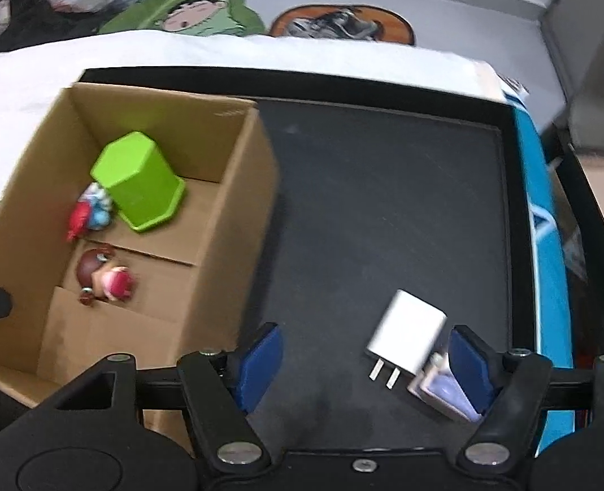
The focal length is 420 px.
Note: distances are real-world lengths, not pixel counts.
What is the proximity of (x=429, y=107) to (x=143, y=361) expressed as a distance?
12.25 inches

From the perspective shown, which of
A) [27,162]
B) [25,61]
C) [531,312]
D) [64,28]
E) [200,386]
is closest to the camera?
[200,386]

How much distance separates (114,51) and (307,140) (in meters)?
0.26

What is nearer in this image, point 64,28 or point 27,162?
point 27,162

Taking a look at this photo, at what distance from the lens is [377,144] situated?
1.140 ft

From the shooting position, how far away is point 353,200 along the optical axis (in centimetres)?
32.8

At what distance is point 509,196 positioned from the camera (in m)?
0.32

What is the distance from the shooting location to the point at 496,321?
0.943 feet

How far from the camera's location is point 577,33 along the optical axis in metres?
0.95

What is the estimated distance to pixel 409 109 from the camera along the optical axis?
355 mm

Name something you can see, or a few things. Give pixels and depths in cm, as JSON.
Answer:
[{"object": "white charger plug", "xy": [405, 333], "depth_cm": 26.8}, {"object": "black tray", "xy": [392, 196], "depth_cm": 32.8}, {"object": "blue-red figurine", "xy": [89, 209], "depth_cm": 28.8}, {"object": "pink figurine", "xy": [107, 282], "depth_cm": 27.6}, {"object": "cardboard box", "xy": [234, 220], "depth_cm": 23.3}, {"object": "green hexagonal cup", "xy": [138, 180], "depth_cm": 27.0}]

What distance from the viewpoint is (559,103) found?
1.04m

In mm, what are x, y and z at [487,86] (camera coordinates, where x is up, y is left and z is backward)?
(162, -184, -374)

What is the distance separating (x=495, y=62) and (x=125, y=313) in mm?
1221

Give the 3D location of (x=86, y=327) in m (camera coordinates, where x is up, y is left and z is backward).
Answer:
(-0.061, 0.163, -0.282)

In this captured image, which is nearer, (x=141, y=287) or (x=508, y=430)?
(x=508, y=430)

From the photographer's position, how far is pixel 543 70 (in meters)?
1.08

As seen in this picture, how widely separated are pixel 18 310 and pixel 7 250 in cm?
4.5
